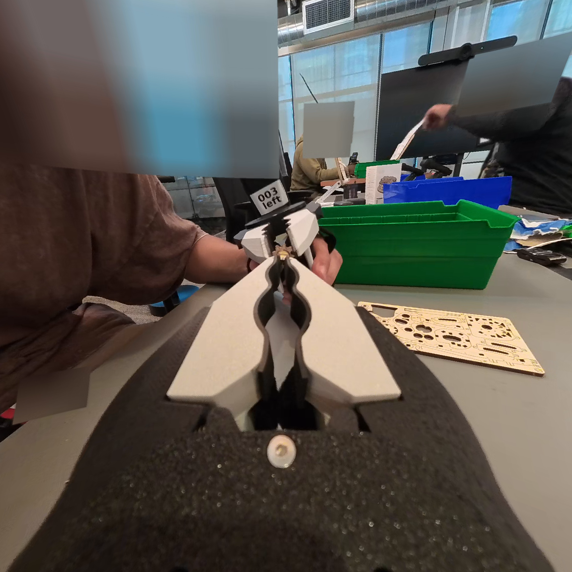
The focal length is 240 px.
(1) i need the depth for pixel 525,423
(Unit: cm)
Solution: 17.0 centimetres
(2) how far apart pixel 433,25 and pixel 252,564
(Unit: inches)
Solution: 232.9 inches
